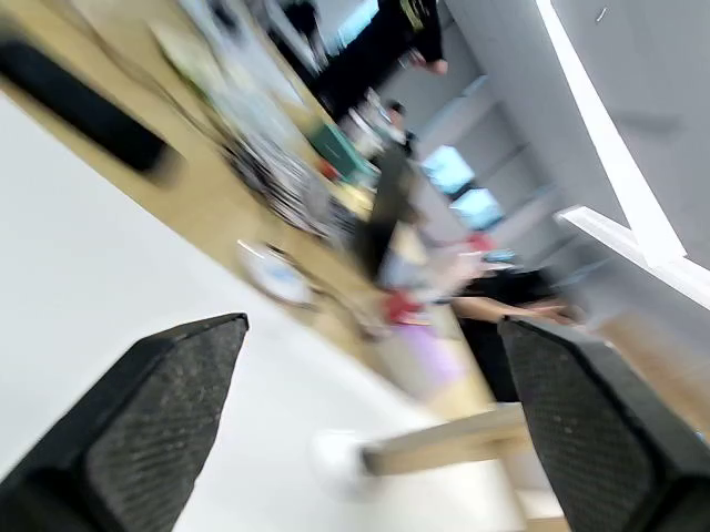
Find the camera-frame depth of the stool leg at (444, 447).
Roughly 284 millimeters.
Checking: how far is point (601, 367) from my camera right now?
Roughly 60 millimeters.
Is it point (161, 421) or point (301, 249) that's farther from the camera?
Point (301, 249).
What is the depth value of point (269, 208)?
Roughly 523 millimeters.
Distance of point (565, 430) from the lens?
Roughly 67 millimeters.
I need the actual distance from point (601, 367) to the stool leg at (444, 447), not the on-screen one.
Roughly 253 millimeters.
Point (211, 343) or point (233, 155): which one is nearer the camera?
Point (211, 343).
